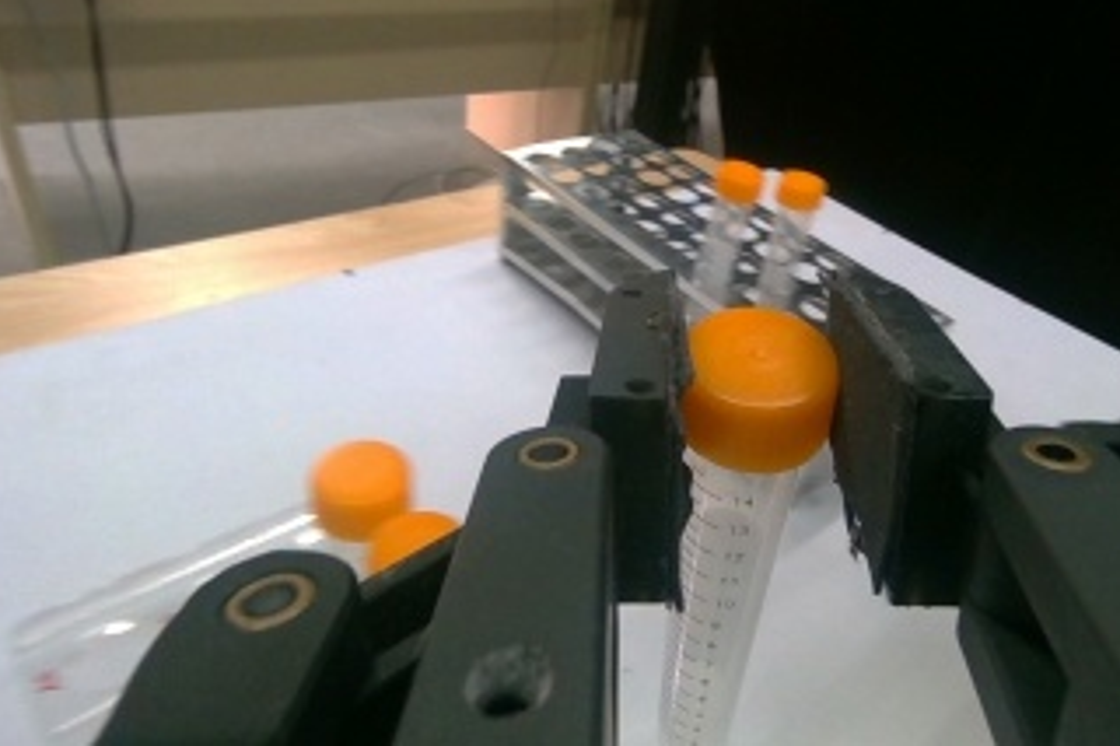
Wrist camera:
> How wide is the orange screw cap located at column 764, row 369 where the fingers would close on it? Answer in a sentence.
For the orange screw cap located at column 764, row 369, the width is 1.8 centimeters.
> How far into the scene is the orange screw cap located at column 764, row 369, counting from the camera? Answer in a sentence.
In this image, the depth of the orange screw cap located at column 764, row 369 is roughly 9.7 centimeters.
